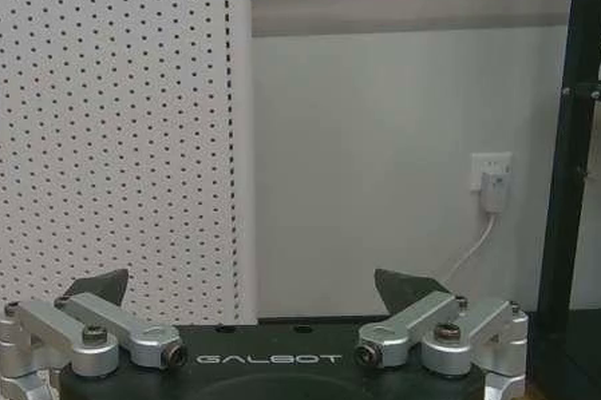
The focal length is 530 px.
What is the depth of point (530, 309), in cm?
118.7
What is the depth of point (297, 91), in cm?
108.3
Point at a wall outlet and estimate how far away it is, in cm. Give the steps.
Position in the image: (495, 163)
Endpoints: (471, 171), (510, 171)
Size in pixels = 510 - 471 = 39 px
Physical size: about 7.8 cm
Depth = focal length * physical size / size in pixels = 530 * 7.8 / 39 = 106.0 cm
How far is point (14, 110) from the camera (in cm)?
57.5
